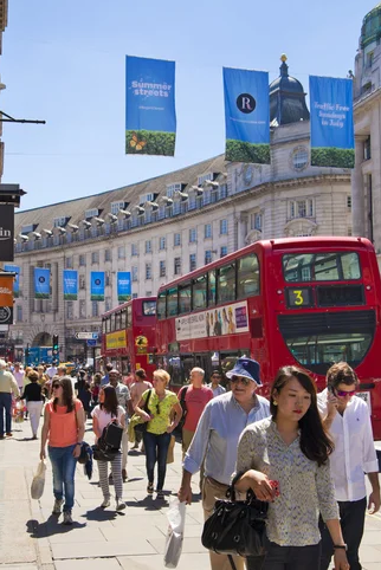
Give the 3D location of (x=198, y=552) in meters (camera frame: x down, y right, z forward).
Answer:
(2.53, 0.07, 8.35)

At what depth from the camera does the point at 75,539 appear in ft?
29.8

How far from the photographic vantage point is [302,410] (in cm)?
434

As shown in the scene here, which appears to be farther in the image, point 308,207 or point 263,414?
point 308,207

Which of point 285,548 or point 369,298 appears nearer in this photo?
point 285,548

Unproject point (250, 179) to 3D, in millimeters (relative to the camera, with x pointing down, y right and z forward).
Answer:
(-8846, 4993, 74691)

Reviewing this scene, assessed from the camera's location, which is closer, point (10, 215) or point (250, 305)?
point (10, 215)

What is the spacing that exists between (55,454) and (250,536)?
20.8 feet

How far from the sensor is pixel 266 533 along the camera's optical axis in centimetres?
430

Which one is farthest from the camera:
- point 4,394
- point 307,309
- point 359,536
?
point 4,394

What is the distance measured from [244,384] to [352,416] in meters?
0.80

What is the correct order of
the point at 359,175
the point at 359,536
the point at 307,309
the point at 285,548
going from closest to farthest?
the point at 285,548 → the point at 359,536 → the point at 307,309 → the point at 359,175

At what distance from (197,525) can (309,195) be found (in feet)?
201

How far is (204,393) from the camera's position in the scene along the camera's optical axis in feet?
39.7

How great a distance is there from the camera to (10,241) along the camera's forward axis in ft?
36.9

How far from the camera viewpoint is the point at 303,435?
14.4 ft

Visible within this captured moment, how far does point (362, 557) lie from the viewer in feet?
27.0

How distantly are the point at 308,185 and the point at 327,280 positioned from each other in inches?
2119

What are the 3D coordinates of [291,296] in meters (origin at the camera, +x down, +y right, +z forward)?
(0.21, 1.87, 16.45)

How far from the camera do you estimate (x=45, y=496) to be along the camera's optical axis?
12.1 metres

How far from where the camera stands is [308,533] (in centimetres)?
428

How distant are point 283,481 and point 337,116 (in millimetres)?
19836

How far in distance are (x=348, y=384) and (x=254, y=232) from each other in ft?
224
